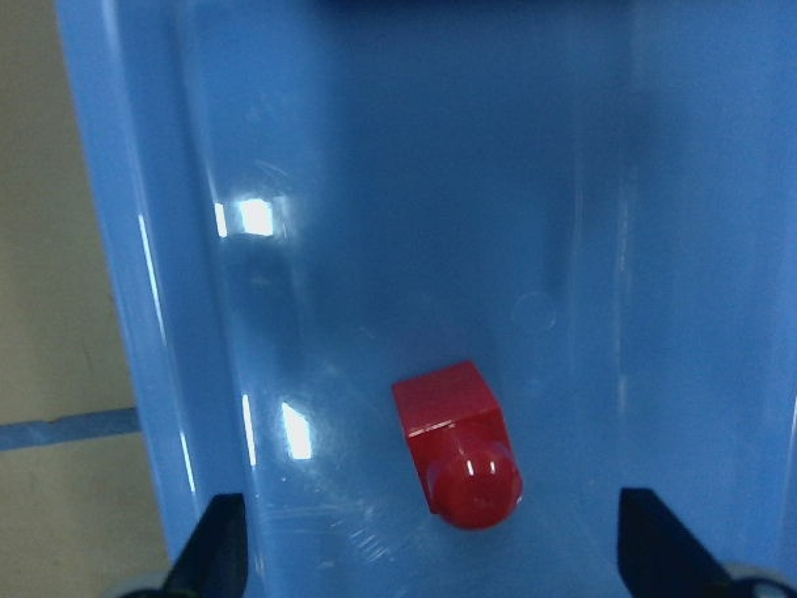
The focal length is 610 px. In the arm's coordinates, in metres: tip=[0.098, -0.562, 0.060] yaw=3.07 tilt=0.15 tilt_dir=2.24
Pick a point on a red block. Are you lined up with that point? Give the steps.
Red block: at (448, 408)
Spot straight below the gripper: (415, 462)
Offset right in the picture ≈ 0.012 m
Offset up in the picture ≈ 0.011 m
Picture right, in the arm's axes = (cos(yaw), sin(yaw)) = (cos(3.07), sin(3.07)) = (-0.997, 0.072)
Picture up, in the arm's axes = (-sin(yaw), cos(yaw)) = (-0.072, -0.997)
Move = offset right × picture right + offset up × picture up = 0.012 × (-0.997, 0.072) + 0.011 × (-0.072, -0.997) = (-0.013, -0.010) m
Goal = tip + move = (0.098, -0.562) + (-0.013, -0.010) = (0.085, -0.572) m
Length of the move = √((-0.013)² + (-0.010)²) = 0.016 m
Lined up (within 0.02 m)? 0.016 < 0.02, so yes
